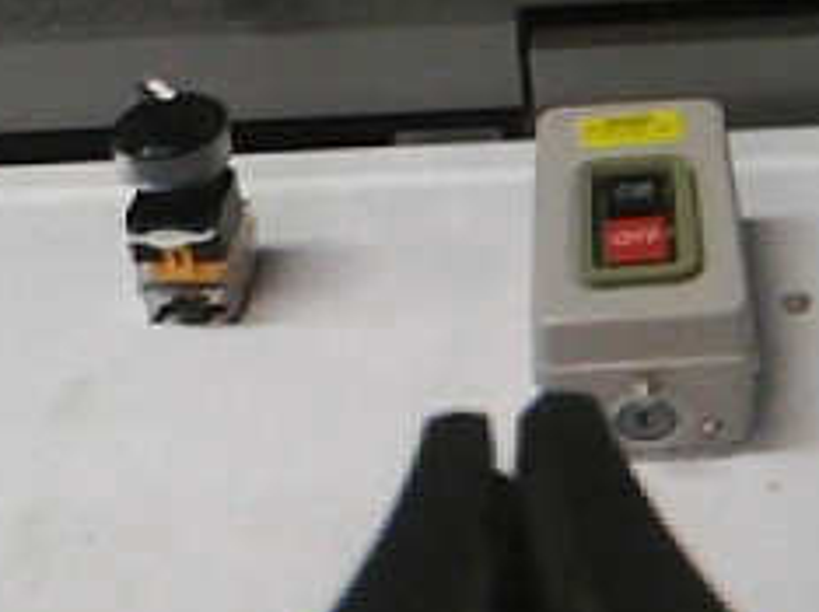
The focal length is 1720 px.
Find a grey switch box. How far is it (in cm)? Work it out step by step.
Position in the image: (642, 323)
Edges: (533, 276), (747, 276)
Apparent size = 747 − 533 = 214 px
Physical size ≈ 5.6 cm
Depth = focal length × physical size / apparent size = 1720 × 5.6 / 214 = 45.0 cm
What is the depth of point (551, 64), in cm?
58.9
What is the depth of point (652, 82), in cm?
59.1
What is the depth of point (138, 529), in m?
0.46
